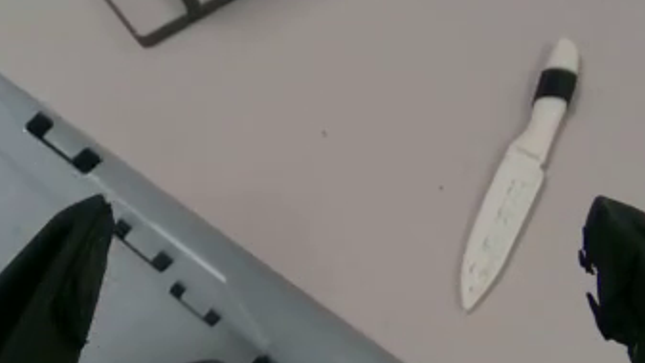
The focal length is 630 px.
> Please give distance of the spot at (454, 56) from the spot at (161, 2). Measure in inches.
9.3 inches.
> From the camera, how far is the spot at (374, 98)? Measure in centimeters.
41.7 centimeters.
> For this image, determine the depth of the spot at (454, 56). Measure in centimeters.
42.3 centimeters.
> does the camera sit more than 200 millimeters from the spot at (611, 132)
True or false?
True.
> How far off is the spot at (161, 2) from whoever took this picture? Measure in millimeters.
499 millimeters.
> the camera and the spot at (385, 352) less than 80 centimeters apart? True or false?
True.
